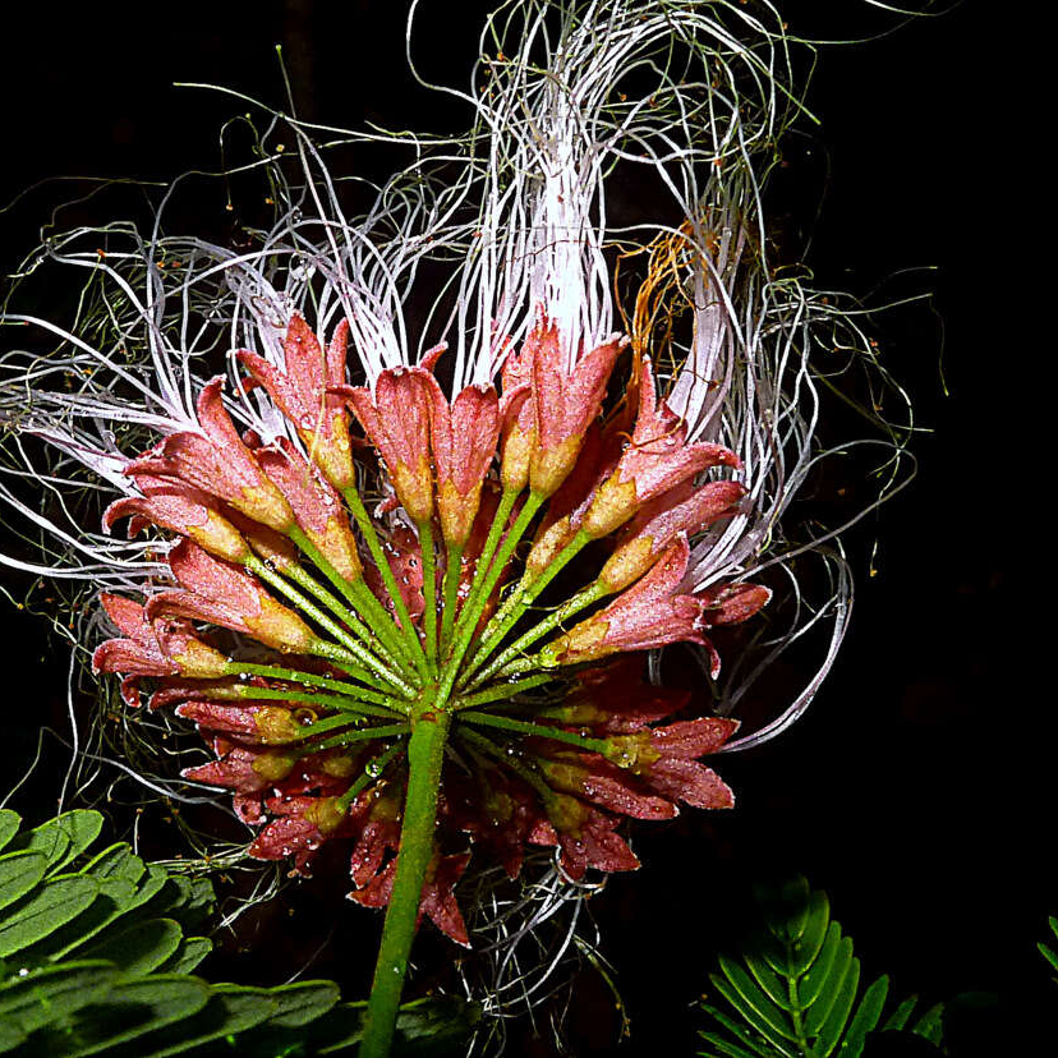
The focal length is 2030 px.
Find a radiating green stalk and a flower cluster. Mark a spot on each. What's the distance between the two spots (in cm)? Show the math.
Radiating green stalk: pixel (390, 585), depth: about 11.6 cm
Flower cluster: pixel (432, 605), depth: about 11.5 cm
Difference in the image plane: about 0.3 cm
Depth difference = 11.6 - 11.5 = 0.1 cm
Distance = sqrt(difference in the image plane^2 + depth difference^2) = sqrt(0.3^2 + 0.1^2) = 0.3 cm
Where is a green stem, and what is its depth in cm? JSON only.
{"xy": [312, 700], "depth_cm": 11.9}
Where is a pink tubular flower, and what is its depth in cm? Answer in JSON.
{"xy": [659, 615], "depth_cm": 11.7}
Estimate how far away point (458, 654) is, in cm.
11.4
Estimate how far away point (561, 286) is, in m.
0.13
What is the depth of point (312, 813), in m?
0.13
